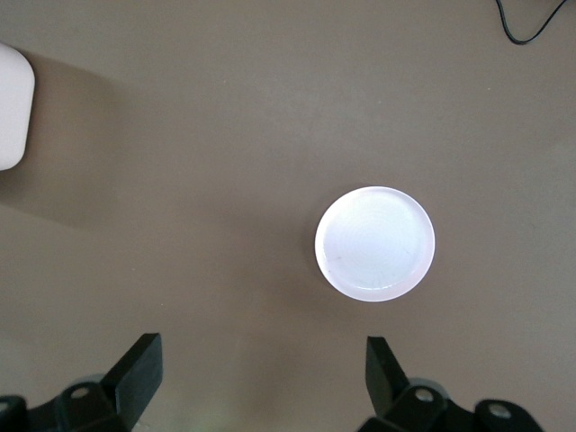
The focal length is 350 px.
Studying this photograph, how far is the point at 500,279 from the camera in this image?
0.552m

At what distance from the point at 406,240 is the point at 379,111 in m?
0.206

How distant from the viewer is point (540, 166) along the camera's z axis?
1.713ft

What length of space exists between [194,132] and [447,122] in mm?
392

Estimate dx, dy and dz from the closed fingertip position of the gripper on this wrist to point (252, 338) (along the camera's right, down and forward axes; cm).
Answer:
(-5.5, 15.1, 43.9)

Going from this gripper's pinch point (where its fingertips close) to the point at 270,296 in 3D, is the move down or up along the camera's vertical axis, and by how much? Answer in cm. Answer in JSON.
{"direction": "down", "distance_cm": 7.4}

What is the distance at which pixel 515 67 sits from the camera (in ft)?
1.654

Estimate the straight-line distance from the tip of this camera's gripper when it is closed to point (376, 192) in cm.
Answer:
41.3

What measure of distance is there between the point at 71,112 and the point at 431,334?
0.699m

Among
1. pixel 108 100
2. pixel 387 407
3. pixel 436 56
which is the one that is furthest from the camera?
pixel 108 100

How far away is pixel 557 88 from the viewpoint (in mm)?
504

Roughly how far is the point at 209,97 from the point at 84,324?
462mm

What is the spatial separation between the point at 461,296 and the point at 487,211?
0.466 feet

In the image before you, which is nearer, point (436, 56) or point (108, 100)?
point (436, 56)

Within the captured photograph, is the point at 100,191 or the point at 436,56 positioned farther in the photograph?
the point at 100,191

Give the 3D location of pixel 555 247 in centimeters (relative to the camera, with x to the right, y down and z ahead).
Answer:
(41.4, 4.8, 53.8)

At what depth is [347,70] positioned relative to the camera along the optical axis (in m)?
0.524

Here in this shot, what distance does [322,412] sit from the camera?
0.612 m

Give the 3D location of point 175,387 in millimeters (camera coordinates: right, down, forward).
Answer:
(-208, 309, 629)

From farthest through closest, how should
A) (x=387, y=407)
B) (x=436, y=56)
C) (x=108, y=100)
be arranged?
1. (x=108, y=100)
2. (x=436, y=56)
3. (x=387, y=407)

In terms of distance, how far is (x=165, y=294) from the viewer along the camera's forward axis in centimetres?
60.3

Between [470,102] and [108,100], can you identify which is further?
[108,100]

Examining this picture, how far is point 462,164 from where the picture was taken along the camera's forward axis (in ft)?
1.741

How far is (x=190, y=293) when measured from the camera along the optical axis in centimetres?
59.9

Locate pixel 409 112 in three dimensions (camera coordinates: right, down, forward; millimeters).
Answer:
(180, -158, 526)

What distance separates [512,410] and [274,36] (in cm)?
54.8

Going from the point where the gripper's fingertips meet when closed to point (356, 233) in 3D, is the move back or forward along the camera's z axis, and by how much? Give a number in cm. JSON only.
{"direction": "forward", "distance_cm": 39.1}
